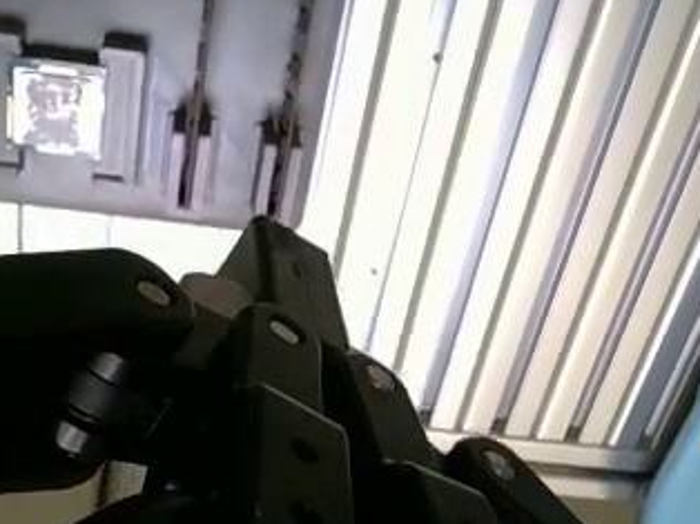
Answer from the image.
**Question:** what depth is the small silver chip at
A. 21.2 centimetres B. 13.4 centimetres C. 8.4 centimetres D. 33.7 centimetres
**Answer:** D.

**Question:** Can I get the width of the small silver chip?
A. 1.6 centimetres B. 5.5 centimetres C. 2.4 centimetres D. 3.7 centimetres
**Answer:** D.

